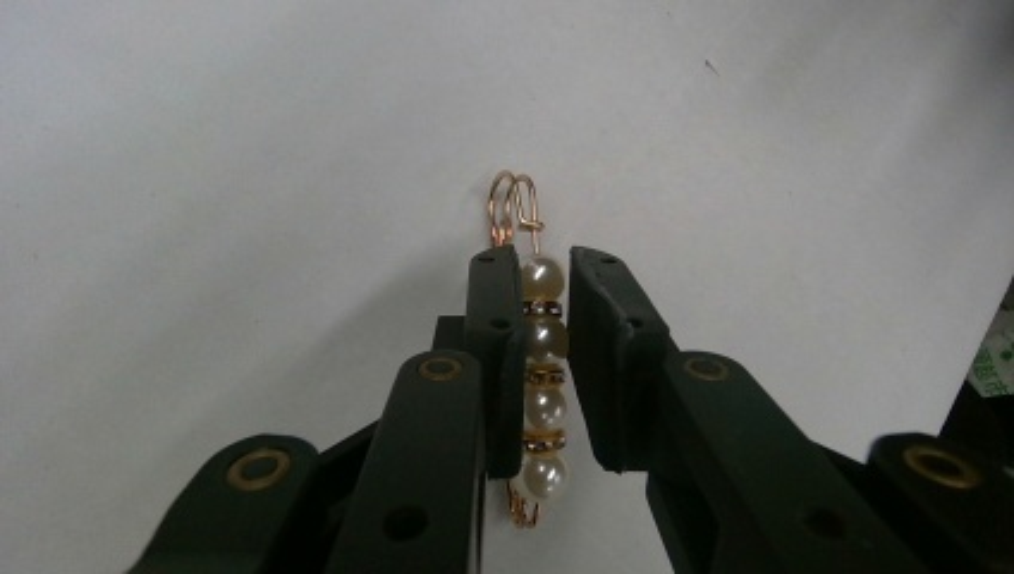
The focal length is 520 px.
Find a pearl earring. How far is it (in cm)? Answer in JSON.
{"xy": [536, 484], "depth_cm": 9.6}
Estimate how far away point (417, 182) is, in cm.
11.6
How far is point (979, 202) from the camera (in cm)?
16.9
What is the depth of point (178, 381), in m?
0.097
